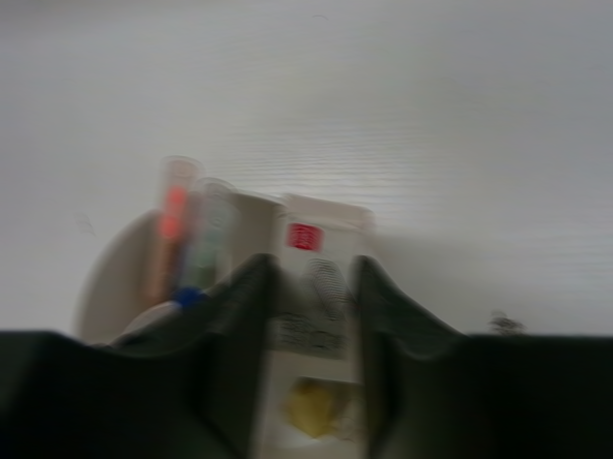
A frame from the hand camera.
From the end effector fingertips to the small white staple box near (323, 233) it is two centimetres.
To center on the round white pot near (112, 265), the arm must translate left.
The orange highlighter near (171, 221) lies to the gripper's left.
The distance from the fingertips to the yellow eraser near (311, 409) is ten centimetres.
